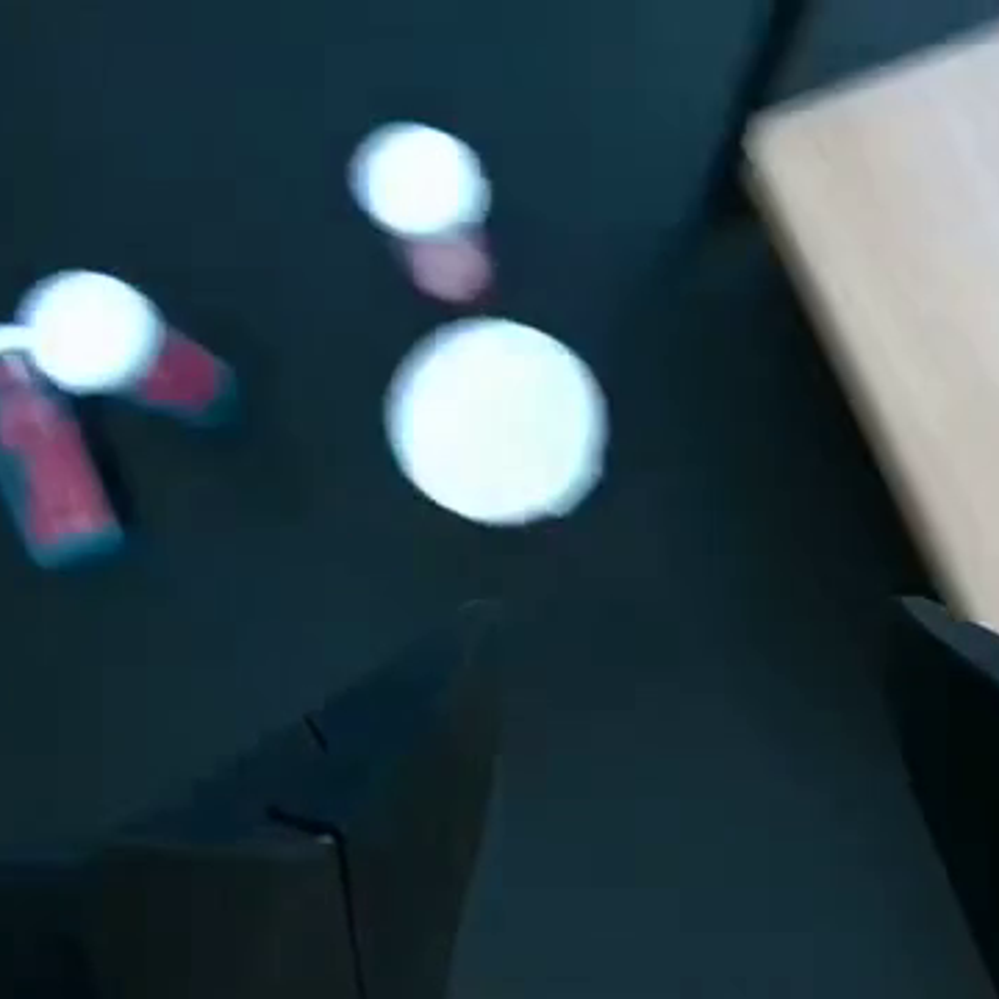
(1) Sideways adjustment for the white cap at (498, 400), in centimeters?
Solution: It's 4.0 cm left.
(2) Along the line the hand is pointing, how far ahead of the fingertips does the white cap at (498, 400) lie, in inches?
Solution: 4.0 in forward.
